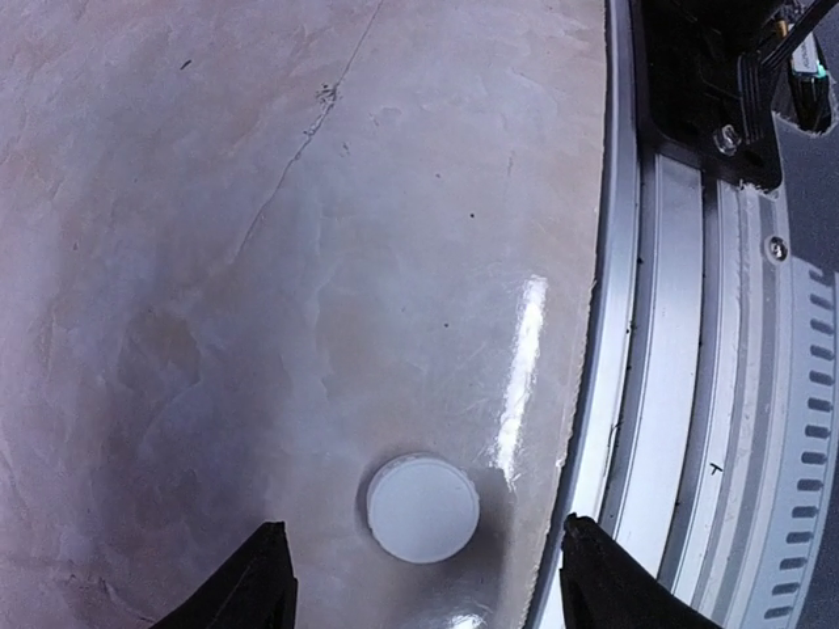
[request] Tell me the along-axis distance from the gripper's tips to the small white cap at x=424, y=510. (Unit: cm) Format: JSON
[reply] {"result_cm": 2.2}
